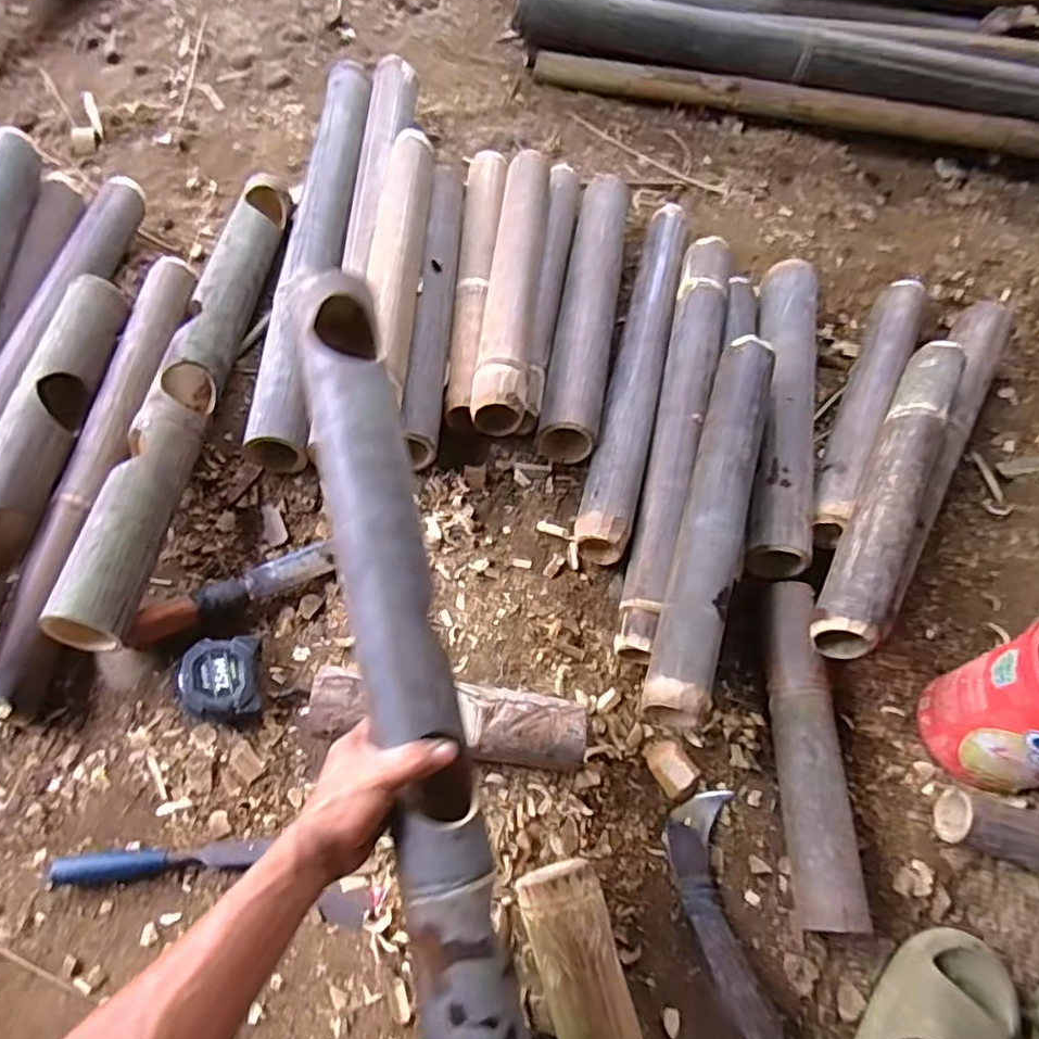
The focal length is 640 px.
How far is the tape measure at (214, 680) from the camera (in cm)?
67.0
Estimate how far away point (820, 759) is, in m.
0.64
